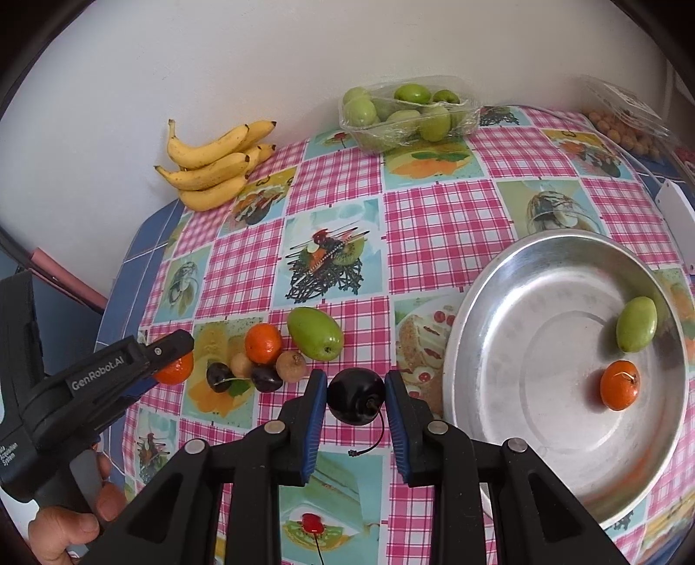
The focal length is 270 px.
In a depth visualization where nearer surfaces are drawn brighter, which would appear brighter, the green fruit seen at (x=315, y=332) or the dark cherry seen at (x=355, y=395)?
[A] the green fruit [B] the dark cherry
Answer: [B] the dark cherry
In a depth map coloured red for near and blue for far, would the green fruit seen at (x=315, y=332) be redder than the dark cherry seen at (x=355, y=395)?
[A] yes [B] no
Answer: [B] no
